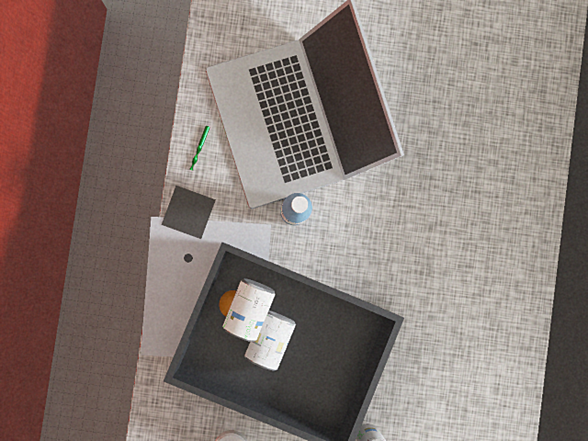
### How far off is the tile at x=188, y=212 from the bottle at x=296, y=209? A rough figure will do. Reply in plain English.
Straight line: 1 foot.

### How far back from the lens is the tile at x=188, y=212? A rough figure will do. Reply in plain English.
Its depth is about 5 feet.

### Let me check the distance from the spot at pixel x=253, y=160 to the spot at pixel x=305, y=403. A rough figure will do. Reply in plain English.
2 feet

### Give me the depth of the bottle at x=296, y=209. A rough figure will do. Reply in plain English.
That's 4 feet.

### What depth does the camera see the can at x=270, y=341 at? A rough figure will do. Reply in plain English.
That's 5 feet.

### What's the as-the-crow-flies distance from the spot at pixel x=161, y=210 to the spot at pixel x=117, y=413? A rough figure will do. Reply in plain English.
Somewhere around 3 feet.

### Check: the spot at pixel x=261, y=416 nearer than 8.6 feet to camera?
yep

